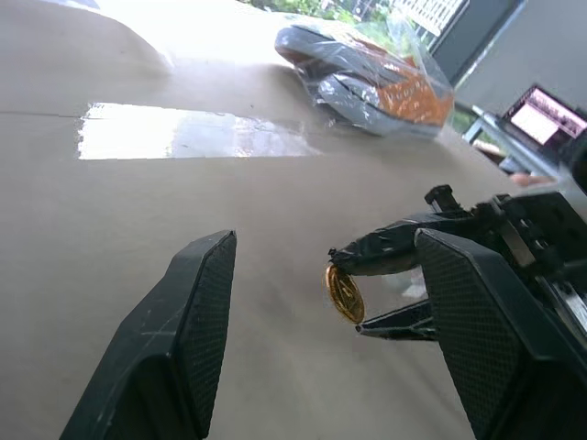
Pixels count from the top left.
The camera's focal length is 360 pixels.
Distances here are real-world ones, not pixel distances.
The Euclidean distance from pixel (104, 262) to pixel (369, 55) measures 41 cm.
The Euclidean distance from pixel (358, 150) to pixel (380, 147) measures 5 cm.
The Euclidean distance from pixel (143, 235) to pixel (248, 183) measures 9 cm.
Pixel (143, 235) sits 16 cm from the camera.
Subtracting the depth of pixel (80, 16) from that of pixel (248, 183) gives -6 cm.
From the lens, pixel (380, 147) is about 42 cm away.
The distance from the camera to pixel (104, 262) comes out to 14 cm.
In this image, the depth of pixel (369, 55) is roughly 44 cm.
